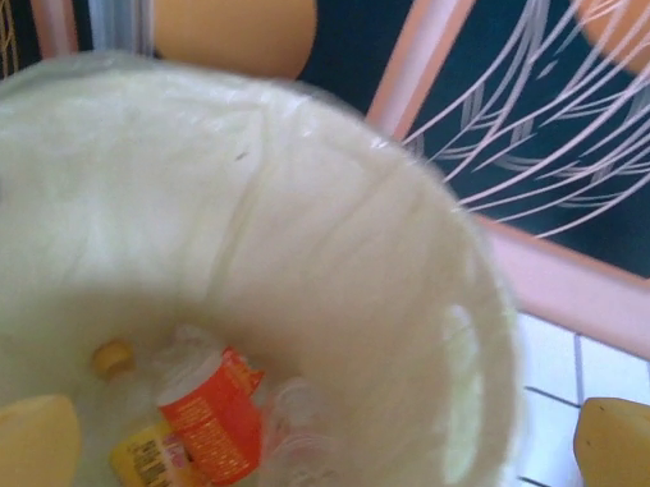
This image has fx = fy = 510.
<question>Of two statements, 'the orange-labelled bottle at column 210, row 405 is left of the centre' and 'the orange-labelled bottle at column 210, row 405 is right of the centre', which is false, the first or the second?</question>
<answer>The second.</answer>
<question>Shifting the gripper to the camera's right: is that moving closer to the orange-labelled bottle at column 210, row 405?</question>
<answer>No.</answer>
